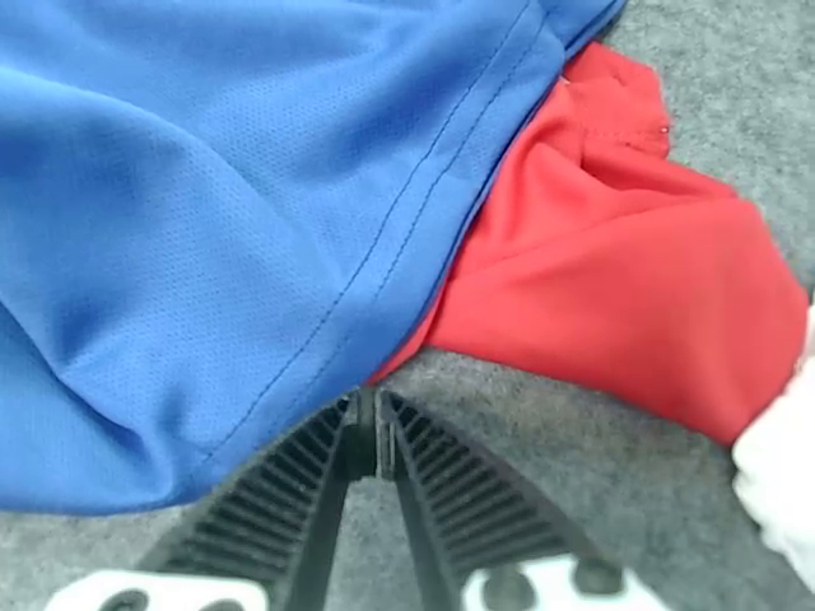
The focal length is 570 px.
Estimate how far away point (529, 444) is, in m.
0.152
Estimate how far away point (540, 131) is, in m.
0.153
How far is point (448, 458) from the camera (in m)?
0.101
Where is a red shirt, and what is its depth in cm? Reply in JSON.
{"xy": [611, 293], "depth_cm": 13.7}
